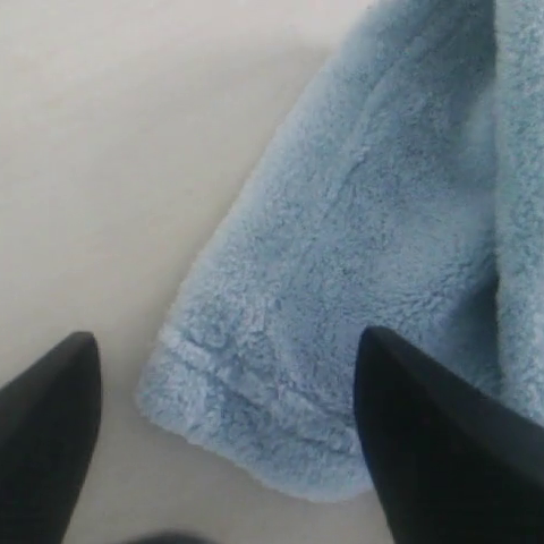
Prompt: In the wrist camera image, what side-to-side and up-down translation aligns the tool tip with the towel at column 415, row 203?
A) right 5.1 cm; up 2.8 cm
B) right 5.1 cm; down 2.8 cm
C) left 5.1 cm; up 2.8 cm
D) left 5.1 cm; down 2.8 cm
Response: A) right 5.1 cm; up 2.8 cm

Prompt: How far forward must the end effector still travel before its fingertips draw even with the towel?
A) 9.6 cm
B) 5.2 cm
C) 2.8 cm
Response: B) 5.2 cm

